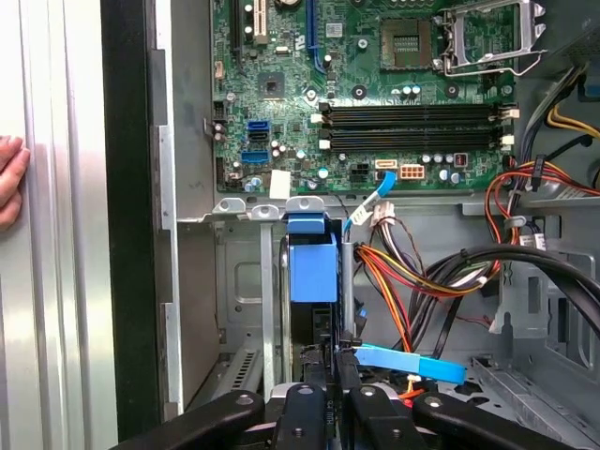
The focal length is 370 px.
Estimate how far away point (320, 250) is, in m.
0.169
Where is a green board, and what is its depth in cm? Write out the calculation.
Location: (347, 23)
Opposite edges: (214, 96), (512, 96)
Span in the image = 512 − 214 = 298 px
Physical span ≈ 24.5 cm
Distance = focal length × physical span / span in the image = 370 × 24.5 / 298 = 30.4 cm
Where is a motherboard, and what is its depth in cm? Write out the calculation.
Location: (334, 96)
Opposite edges: (214, 97), (513, 97)
Span in the image = 513 − 214 = 299 px
Physical span ≈ 24.6 cm
Distance = focal length × physical span / span in the image = 370 × 24.6 / 299 = 30.4 cm
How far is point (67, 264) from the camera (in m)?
0.337
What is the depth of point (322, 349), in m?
0.174
